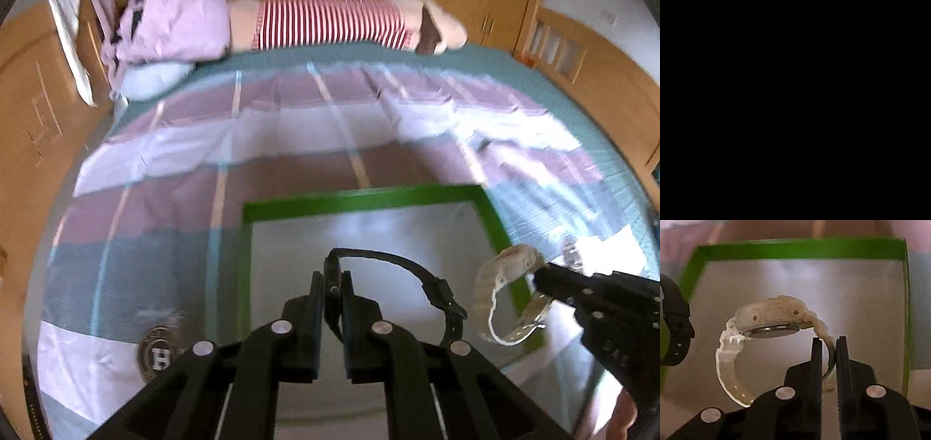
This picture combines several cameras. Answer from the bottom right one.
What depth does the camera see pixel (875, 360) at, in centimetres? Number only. 23.2
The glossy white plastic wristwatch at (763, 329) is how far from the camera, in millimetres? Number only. 127
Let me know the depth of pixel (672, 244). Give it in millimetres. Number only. 464
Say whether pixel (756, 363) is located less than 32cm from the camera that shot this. Yes.
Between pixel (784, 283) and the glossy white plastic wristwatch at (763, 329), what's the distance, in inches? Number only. 7.4
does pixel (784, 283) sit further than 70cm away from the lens No.
